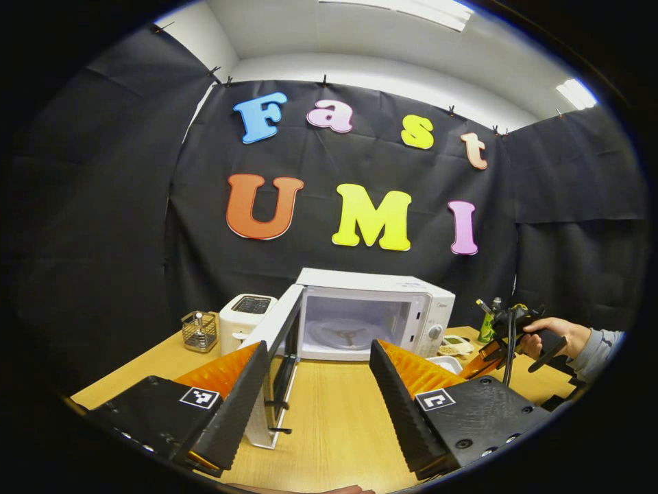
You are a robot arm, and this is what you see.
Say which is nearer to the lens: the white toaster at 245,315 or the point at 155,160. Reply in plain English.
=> Of the two, the white toaster at 245,315 and the point at 155,160, the one nearest the camera is the white toaster at 245,315.
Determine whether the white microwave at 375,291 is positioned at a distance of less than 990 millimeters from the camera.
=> Yep
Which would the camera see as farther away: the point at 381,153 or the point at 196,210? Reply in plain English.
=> For the point at 381,153 versus the point at 196,210, the deeper object is the point at 381,153.
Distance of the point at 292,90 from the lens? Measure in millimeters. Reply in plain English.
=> The point at 292,90 sits 806 millimeters from the camera.
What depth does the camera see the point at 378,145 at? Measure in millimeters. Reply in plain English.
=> The camera is separated from the point at 378,145 by 870 millimeters.
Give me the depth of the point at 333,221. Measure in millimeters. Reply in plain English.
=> The range from the camera to the point at 333,221 is 849 millimeters.
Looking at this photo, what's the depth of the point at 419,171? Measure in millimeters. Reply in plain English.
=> The point at 419,171 has a depth from the camera of 900 millimeters.
